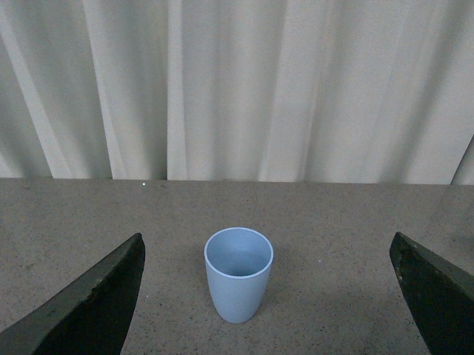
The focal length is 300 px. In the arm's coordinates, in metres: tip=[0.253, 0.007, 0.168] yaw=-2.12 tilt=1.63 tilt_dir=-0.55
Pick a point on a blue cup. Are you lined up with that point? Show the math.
Blue cup: at (238, 251)
Going straight down, the gripper lands: below the image
Gap right in the image ≈ -0.002 m
Gap up in the image ≈ 0.225 m
Image right, in the arm's axes = (cos(yaw), sin(yaw)) = (cos(-2.12), sin(-2.12)) = (-0.522, -0.853)
Image up, in the arm's axes = (-sin(yaw), cos(yaw)) = (0.853, -0.522)
Move = gap right × image right + gap up × image up = -0.002 × (-0.522, -0.853) + 0.225 × (0.853, -0.522) = (0.193, -0.116) m
Target = tip + move = (0.253, 0.007) + (0.193, -0.116) = (0.446, -0.109) m
Length of the move = √(0.193² + (-0.116)²) = 0.225 m
Lined up (within 0.02 m)? 0.225 ≥ 0.02, so no
